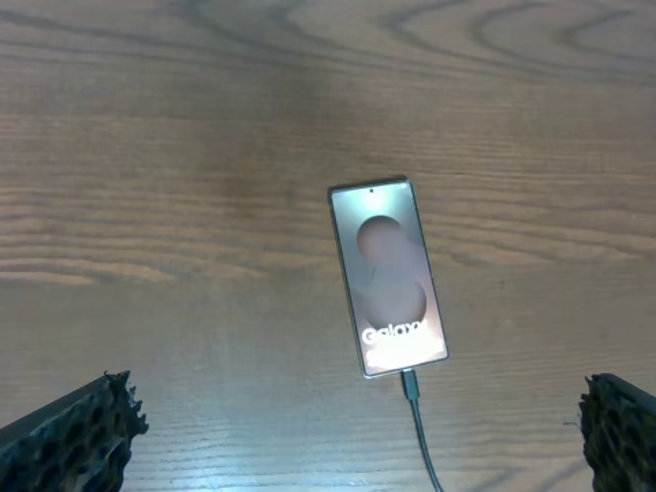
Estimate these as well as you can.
- How far left or right should I steer the arm to line up with the phone near 376,219? Measure in mm.
= 25 right
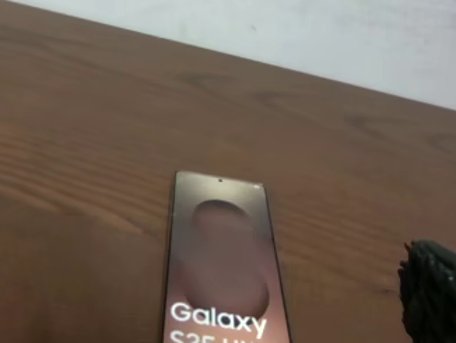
- How far left or right should I steer the arm to line up with the phone near 225,324? Measure in mm.
= 35 right
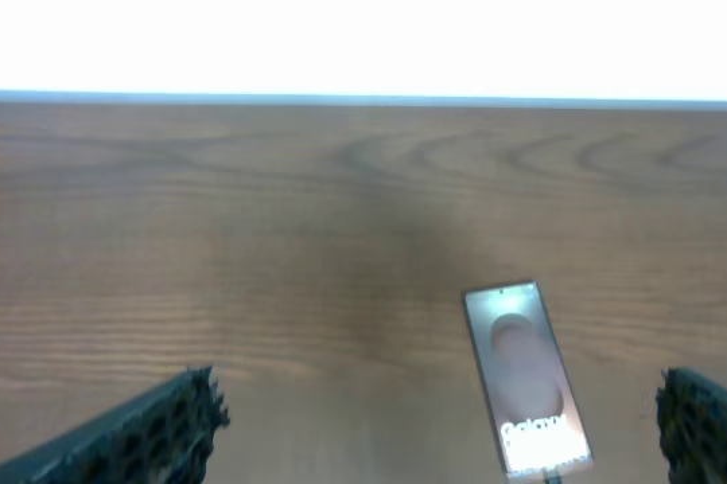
- How far left or right should I steer the arm to line up with the phone near 539,434? Measure in mm.
= 94 right
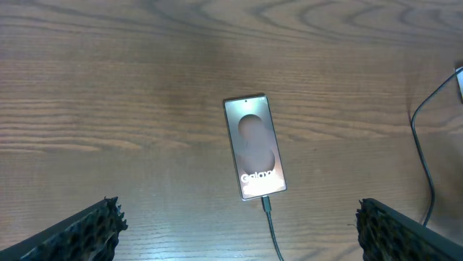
- How far left or right should I steer the arm to line up with the phone near 248,115? Measure in mm.
= 25 right
